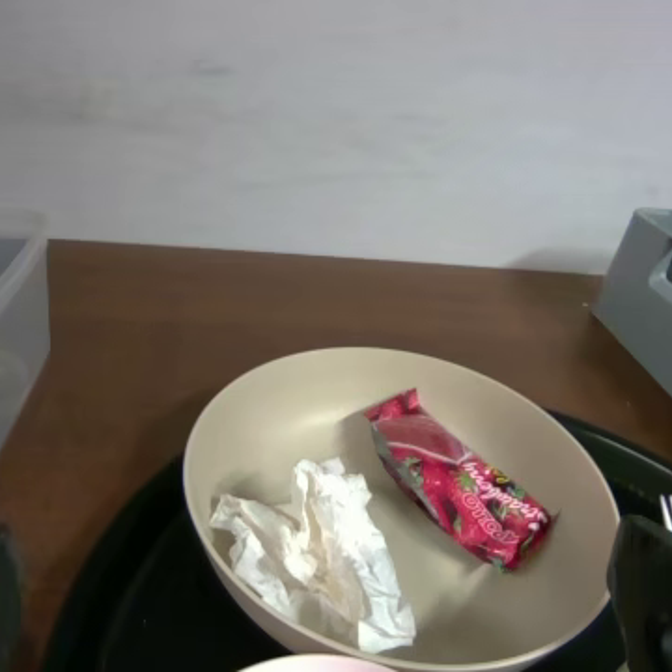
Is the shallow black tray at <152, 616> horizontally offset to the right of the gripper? no
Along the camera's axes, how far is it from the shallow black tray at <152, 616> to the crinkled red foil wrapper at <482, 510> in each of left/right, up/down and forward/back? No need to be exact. right 0.15m, up 0.03m, forward 0.04m
